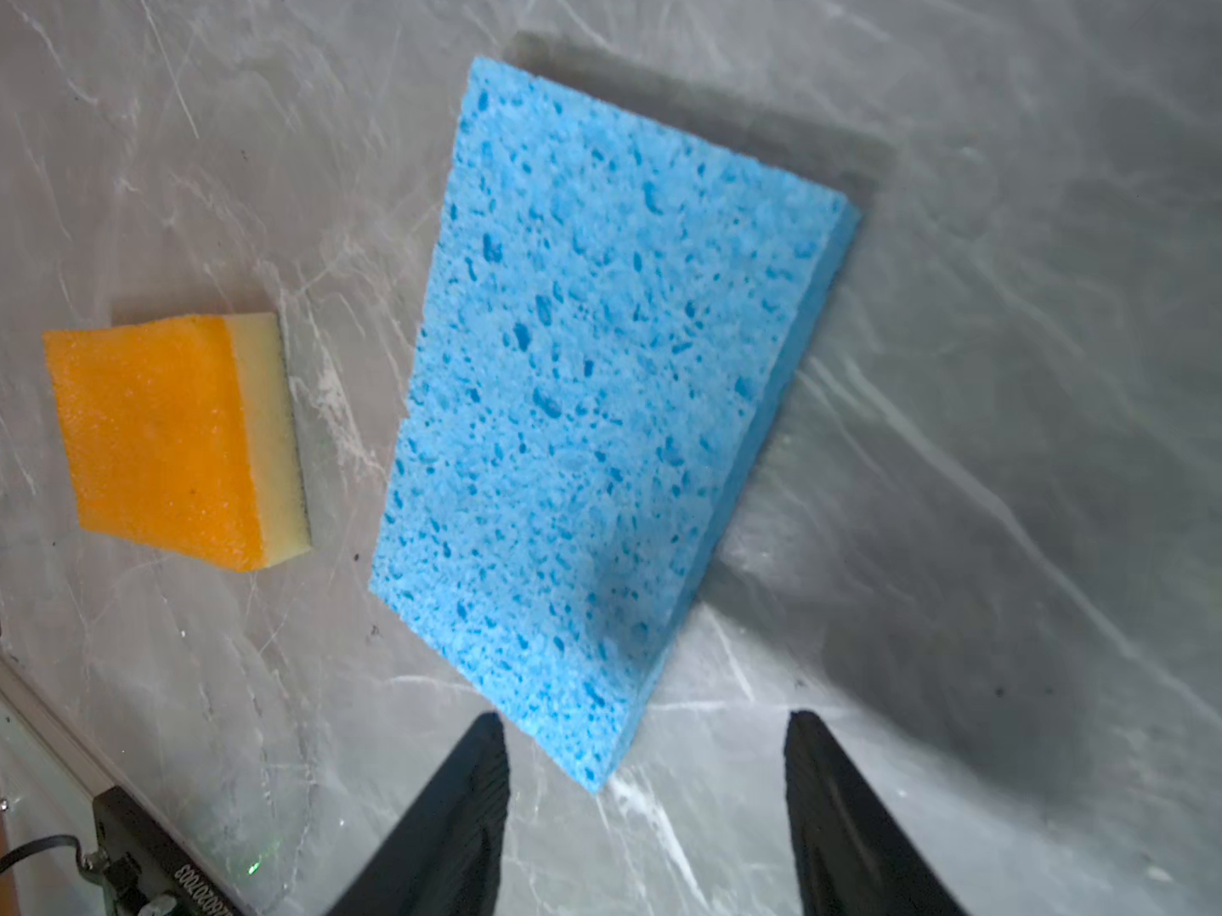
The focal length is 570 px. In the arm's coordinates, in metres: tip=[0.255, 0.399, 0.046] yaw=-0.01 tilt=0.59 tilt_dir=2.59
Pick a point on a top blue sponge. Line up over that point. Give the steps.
Top blue sponge: pixel (633, 258)
Spot straight below the gripper: (710, 649)
Gap right in the picture ≈ -0.010 m
Gap up in the picture ≈ 0.074 m
Picture right, in the arm's axes = (cos(yaw), sin(yaw)) = (cos(-0.01), sin(-0.01)) = (1.000, -0.010)
Picture up, in the arm's axes = (-sin(yaw), cos(yaw)) = (0.010, 1.000)
Move = gap right * picture right + gap up * picture up = -0.010 * (1.000, -0.010) + 0.074 * (0.010, 1.000) = (-0.009, 0.074) m
New position = tip + move = (0.255, 0.399) + (-0.009, 0.074) = (0.246, 0.473) m
Length of the move = sqrt((-0.009)^2 + 0.074^2) = 0.075 m
Lined up before moving (within 0.02 m)? 0.075 >= 0.02, so no
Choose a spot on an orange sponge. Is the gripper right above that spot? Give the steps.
Orange sponge: pixel (174, 397)
Spot straight below the gripper: (710, 649)
Gap right in the picture ≈ -0.161 m
Gap up in the picture ≈ 0.041 m
Picture right, in the arm's axes = (cos(yaw), sin(yaw)) = (cos(-0.01), sin(-0.01)) = (1.000, -0.010)
Picture up, in the arm's axes = (-sin(yaw), cos(yaw)) = (0.010, 1.000)
Move = gap right * picture right + gap up * picture up = -0.161 * (1.000, -0.010) + 0.041 * (0.010, 1.000) = (-0.161, 0.043) m
New position = tip + move = (0.255, 0.399) + (-0.161, 0.043) = (0.094, 0.442) m
Length of the move = sqrt((-0.161)^2 + 0.043^2) = 0.167 m
Lined up (within 0.02 m)? 0.167 >= 0.02, so no
